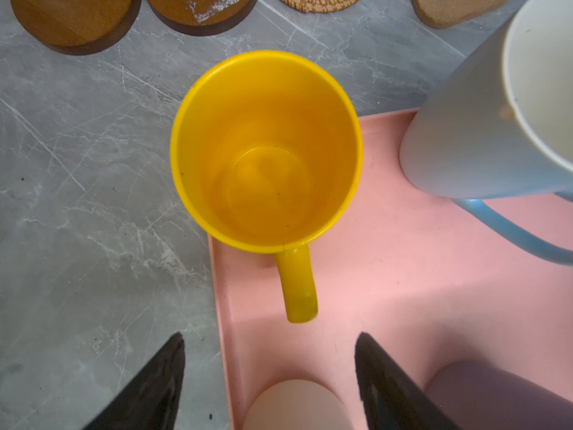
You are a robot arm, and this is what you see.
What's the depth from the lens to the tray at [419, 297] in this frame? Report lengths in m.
0.199
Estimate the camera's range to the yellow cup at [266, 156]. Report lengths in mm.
191
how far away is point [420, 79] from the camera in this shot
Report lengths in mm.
217
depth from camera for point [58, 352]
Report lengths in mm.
181
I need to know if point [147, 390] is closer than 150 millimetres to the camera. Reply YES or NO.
YES
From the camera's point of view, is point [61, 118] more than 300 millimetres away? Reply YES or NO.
NO
